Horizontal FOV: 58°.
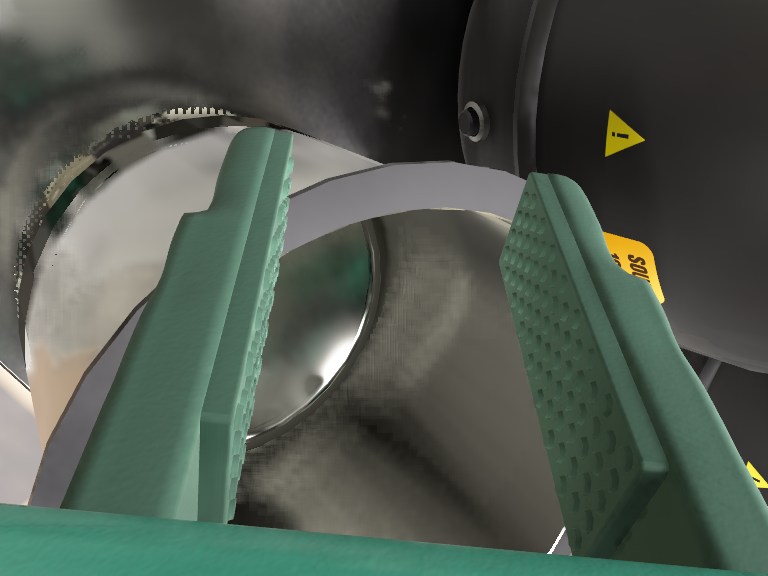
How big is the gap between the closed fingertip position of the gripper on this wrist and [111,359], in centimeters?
10.0

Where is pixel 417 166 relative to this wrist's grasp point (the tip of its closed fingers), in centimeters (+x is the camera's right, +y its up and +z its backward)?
(0.7, 1.5, -7.3)

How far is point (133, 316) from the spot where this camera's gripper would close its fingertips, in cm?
9.0

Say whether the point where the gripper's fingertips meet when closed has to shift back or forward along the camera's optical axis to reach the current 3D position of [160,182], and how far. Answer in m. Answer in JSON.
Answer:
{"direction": "forward", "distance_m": 0.148}

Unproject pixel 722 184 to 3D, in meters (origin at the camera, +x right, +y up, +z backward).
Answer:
(0.146, 0.045, -0.297)

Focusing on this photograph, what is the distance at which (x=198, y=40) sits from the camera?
37.8 cm

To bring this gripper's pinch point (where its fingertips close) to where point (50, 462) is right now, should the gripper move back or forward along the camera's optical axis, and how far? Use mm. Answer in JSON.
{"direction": "forward", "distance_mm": 46}

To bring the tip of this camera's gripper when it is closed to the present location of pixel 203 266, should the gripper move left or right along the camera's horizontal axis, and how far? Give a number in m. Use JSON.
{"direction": "left", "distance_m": 0.027}

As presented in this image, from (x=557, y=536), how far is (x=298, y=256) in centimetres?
23.1

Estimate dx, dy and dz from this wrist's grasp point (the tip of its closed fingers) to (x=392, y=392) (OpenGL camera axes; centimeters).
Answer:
(0.2, -9.3, -31.2)

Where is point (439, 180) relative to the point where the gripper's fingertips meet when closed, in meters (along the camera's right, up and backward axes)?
(0.014, 0.011, -0.080)

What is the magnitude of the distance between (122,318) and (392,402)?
0.254 m

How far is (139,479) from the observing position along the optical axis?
0.206ft

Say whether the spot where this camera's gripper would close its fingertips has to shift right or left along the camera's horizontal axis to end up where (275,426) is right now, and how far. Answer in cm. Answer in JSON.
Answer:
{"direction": "left", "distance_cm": 8.0}

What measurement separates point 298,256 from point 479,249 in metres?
0.146

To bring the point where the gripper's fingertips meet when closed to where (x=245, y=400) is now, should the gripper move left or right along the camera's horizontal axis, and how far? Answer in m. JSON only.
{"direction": "left", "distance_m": 0.019}

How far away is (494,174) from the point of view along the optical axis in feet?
0.770

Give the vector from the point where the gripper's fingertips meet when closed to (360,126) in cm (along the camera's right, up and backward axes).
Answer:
(-1.9, 8.1, -30.1)

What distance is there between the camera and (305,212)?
0.203 m

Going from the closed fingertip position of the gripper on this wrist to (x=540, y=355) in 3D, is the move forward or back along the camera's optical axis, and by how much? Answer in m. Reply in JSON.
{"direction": "back", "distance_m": 0.031}
